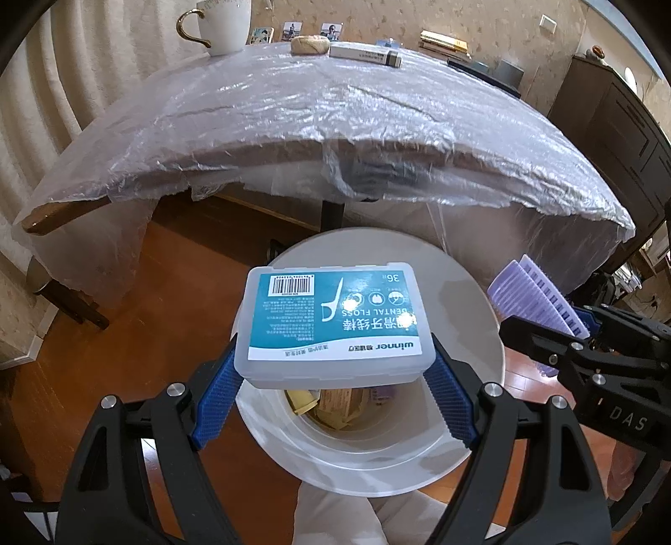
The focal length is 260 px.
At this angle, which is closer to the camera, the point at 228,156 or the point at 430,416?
the point at 228,156

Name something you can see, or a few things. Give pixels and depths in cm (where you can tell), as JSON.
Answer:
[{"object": "round white plastic waste bin", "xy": [469, 318], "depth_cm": 26.2}, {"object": "white gold-handled mug", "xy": [224, 25]}, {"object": "long white carton", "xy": [365, 55], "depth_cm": 24.1}]

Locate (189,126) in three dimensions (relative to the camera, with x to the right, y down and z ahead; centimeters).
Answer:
(-9.1, -9.4, 12.5)

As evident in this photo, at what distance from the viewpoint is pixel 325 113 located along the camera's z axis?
0.447ft

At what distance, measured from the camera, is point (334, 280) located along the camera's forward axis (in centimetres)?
12.7

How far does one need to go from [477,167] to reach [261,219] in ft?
3.952

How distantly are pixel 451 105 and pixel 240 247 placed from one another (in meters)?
1.119

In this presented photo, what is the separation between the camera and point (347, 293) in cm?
12.4

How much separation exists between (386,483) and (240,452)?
2.482ft

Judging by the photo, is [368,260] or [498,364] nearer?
[498,364]

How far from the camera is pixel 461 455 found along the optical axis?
17.5 cm

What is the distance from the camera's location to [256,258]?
3.692 ft

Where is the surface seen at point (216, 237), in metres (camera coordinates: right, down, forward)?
(-0.583, -0.185, 1.185)

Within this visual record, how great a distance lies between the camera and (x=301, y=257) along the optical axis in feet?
1.016

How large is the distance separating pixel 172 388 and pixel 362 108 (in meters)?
0.185

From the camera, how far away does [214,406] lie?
8.1 cm

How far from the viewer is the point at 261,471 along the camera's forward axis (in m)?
0.663

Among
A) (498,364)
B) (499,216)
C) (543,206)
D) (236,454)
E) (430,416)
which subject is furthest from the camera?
(236,454)
